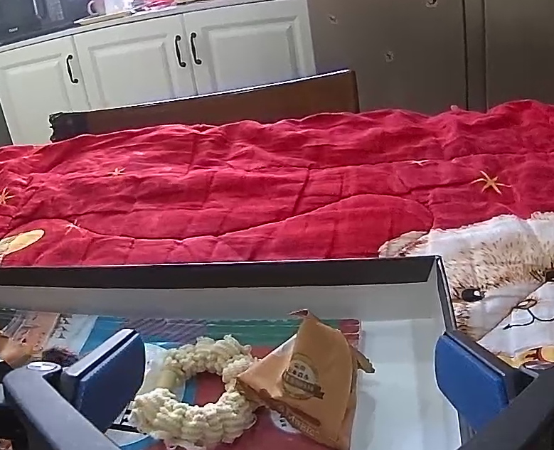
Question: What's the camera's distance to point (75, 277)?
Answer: Around 308 mm.

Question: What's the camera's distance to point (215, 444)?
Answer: Around 213 mm.

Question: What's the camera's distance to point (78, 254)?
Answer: Around 392 mm.

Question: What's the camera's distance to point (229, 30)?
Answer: Around 1667 mm.

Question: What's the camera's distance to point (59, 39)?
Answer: Around 1774 mm.

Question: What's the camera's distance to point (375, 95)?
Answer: Around 1335 mm.

